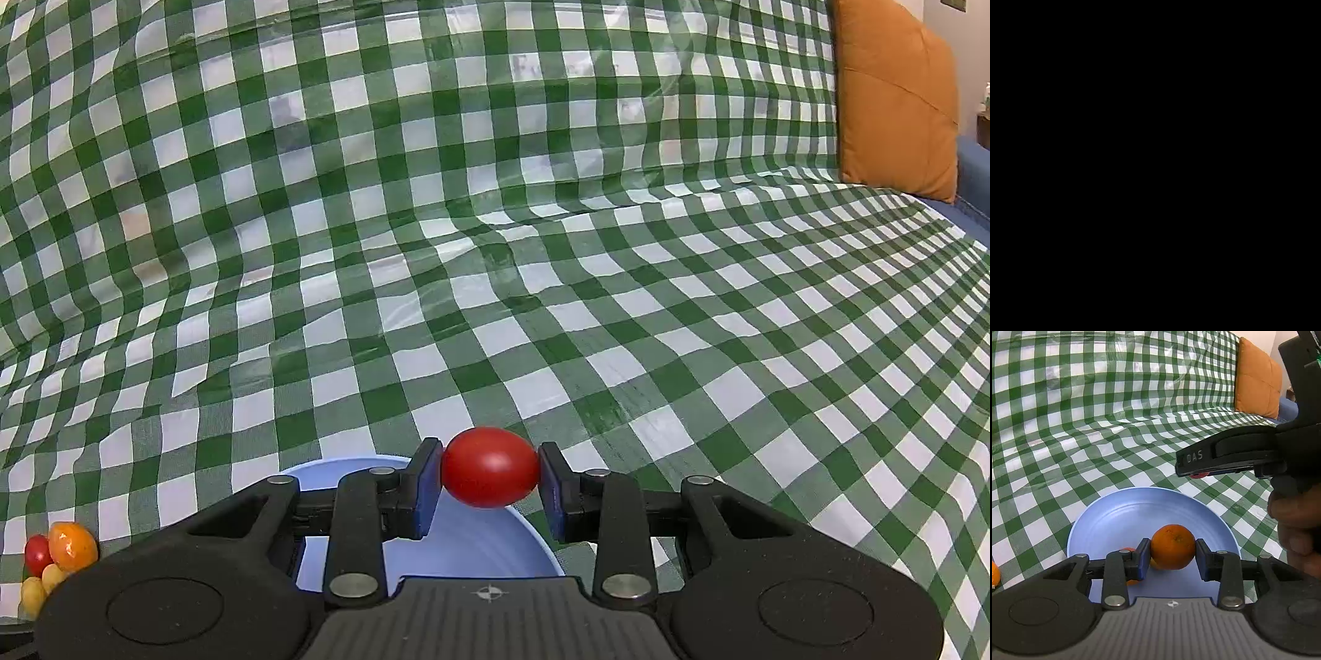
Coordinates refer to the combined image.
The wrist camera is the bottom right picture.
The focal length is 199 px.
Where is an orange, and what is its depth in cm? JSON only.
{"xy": [1173, 546], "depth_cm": 13.8}
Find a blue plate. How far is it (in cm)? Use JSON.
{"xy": [1131, 514], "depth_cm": 26.2}
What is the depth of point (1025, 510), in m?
0.22
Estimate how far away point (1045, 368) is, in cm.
29.4
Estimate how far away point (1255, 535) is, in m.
0.29
